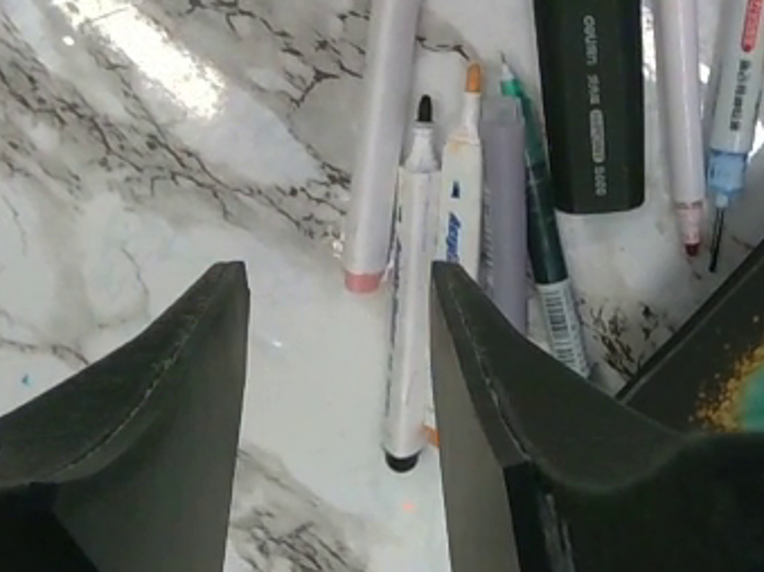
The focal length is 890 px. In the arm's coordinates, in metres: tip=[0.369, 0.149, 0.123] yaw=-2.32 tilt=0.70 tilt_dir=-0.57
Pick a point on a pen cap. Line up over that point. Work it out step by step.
Pen cap: pixel (505, 149)
Going straight down, the gripper lands at: (403, 172)
Offset right in the picture ≈ 0.029 m
Offset up in the picture ≈ 0.007 m
Picture right, in the arm's axes = (cos(yaw), sin(yaw)) = (cos(-2.32), sin(-2.32)) = (-0.681, -0.732)
Picture up, in the arm's axes = (-sin(yaw), cos(yaw)) = (0.732, -0.681)
Move = offset right × picture right + offset up × picture up = 0.029 × (-0.681, -0.732) + 0.007 × (0.732, -0.681) = (-0.015, -0.026) m
New position = tip + move = (0.369, 0.149) + (-0.015, -0.026) = (0.354, 0.123) m
Length of the move = √((-0.015)² + (-0.026)²) = 0.030 m
Lined up before moving (within 0.02 m)? 0.030 ≥ 0.02, so no
